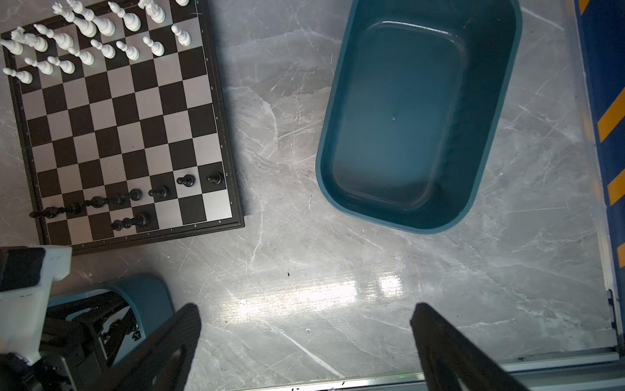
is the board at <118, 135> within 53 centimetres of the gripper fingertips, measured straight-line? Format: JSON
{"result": true}
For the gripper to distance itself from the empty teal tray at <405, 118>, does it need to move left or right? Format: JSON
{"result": "left"}
